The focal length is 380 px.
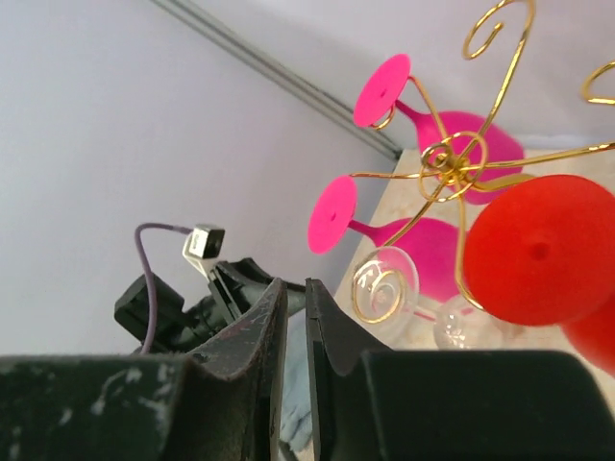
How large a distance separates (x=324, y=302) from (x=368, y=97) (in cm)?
30.2

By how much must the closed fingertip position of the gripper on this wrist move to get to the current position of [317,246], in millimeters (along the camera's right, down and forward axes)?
(13, -9, 196)

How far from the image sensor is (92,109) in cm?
66.7

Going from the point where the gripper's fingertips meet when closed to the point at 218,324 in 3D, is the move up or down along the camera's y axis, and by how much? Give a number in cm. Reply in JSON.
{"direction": "down", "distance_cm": 9.3}

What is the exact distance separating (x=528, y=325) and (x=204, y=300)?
0.399 meters

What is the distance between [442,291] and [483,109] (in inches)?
14.50

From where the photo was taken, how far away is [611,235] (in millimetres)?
153

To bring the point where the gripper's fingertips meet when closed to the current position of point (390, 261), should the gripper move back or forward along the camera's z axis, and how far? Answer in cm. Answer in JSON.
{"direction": "forward", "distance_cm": 11.0}

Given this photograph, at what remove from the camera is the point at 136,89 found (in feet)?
2.264

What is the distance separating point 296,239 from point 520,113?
0.514 metres

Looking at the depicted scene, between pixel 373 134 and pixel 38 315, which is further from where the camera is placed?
pixel 373 134

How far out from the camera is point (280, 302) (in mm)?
125

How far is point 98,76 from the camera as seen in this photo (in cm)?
66.0

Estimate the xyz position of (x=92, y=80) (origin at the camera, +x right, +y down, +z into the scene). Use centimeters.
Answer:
(-38.0, -27.2, 65.8)

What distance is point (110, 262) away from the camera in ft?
2.403

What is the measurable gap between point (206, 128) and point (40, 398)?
778 mm

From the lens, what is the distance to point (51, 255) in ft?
2.256

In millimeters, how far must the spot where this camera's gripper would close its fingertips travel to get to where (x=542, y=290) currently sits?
111

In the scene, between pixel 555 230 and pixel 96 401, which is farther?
pixel 555 230

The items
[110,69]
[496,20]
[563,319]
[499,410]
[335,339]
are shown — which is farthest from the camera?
[110,69]

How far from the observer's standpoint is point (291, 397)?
0.798 m

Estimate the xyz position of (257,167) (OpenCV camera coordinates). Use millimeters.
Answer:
(-109, -143, 813)

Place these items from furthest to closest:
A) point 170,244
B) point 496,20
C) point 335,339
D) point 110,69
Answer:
1. point 170,244
2. point 110,69
3. point 496,20
4. point 335,339

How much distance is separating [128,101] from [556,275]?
73.2cm

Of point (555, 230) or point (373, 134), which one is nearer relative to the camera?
point (555, 230)

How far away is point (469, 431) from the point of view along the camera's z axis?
0.099 ft

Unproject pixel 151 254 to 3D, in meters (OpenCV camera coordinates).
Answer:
(-0.316, 0.041, 0.760)
